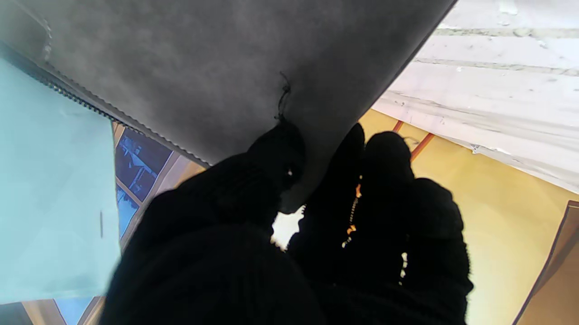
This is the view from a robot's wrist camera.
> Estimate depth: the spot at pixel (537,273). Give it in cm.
About 38.4 cm.
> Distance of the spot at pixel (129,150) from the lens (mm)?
Maybe 728 mm.
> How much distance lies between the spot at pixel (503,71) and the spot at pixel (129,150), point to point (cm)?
About 83.7 cm.
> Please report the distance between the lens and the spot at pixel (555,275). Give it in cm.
Roughly 37.6 cm.
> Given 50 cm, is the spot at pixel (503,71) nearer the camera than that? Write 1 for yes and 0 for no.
1
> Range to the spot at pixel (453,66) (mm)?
I'd estimate 252 mm.
